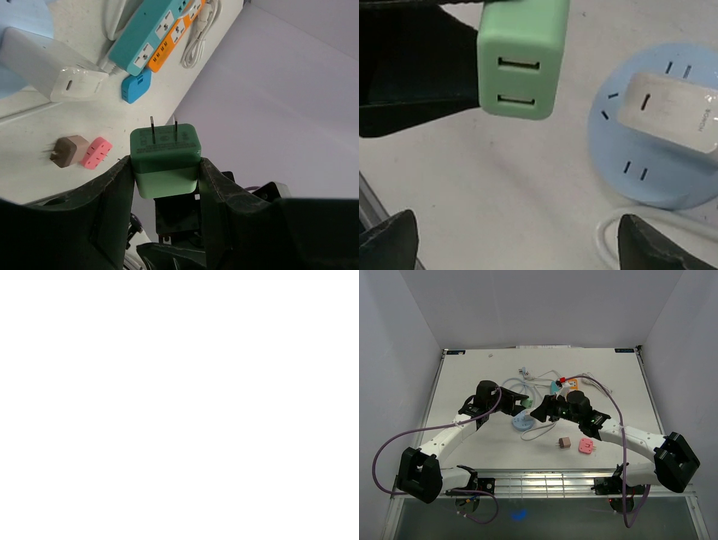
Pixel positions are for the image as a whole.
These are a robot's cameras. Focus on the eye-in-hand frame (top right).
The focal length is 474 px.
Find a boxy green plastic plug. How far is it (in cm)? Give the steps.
Pixel: (527, 28)
Edge pixels: (480, 24), (565, 35)
Size in pixels = sqrt((565 - 480)^2 + (35 - 24)^2) = 86 px
Physical size ≈ 2.5 cm
Distance = focal length * physical size / size in pixels = 474 * 2.5 / 86 = 13.8 cm
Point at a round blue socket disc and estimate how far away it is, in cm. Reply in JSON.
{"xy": [657, 178], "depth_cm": 27.8}
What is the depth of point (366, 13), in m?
0.204
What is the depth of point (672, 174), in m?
0.273
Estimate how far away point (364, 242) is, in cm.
11.6
